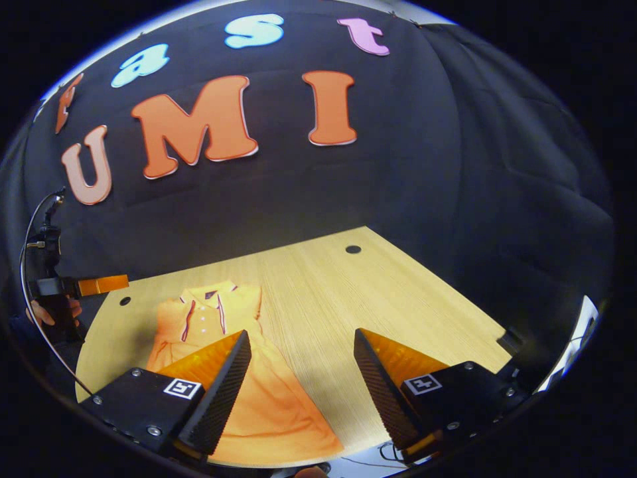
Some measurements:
Out of the shirt at pixel (x=268, y=399) and the surface at (x=407, y=301), closest to the camera is the shirt at pixel (x=268, y=399).
Looking at the surface at (x=350, y=222) and the surface at (x=319, y=165), the camera sits closer to the surface at (x=319, y=165).
The Euclidean distance from the surface at (x=407, y=301) to the surface at (x=350, y=222) measures 41.2 cm.
In camera coordinates, the surface at (x=158, y=285) has a depth of 54.1 cm.
Measured in 3D, the distance from the shirt at pixel (x=268, y=399) to the surface at (x=125, y=234) is 69.6 cm.
